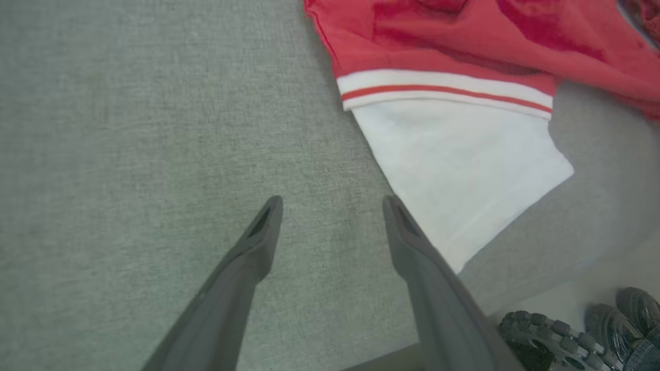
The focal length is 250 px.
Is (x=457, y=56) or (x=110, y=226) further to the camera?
(x=457, y=56)

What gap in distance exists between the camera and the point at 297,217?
12.7 cm

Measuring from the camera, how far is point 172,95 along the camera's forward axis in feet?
0.40

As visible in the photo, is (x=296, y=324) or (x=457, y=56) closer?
(x=296, y=324)

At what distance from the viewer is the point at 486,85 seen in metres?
0.17

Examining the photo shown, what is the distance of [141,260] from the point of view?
0.11m

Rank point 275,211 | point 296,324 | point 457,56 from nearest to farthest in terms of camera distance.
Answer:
point 275,211 < point 296,324 < point 457,56

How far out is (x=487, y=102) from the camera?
0.17 meters

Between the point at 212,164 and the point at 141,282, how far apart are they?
62 mm

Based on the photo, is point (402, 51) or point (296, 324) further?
point (402, 51)

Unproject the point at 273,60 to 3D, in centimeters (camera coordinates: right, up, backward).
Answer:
(-3.2, 7.7, -13.8)

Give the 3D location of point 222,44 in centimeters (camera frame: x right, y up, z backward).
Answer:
(-5.9, 8.3, -13.2)

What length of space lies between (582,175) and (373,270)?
19.9cm

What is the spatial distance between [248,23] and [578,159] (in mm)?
264

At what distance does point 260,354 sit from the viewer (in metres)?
0.12

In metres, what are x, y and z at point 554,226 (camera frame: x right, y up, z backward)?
(0.162, -0.021, -0.173)

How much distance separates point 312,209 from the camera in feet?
0.42

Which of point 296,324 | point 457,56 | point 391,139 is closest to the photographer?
point 296,324

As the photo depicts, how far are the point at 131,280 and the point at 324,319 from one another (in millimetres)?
90

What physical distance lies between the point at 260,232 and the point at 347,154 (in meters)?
0.07

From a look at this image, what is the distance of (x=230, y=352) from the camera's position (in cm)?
6.3

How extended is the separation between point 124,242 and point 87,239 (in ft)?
0.05

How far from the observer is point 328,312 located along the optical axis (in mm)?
125
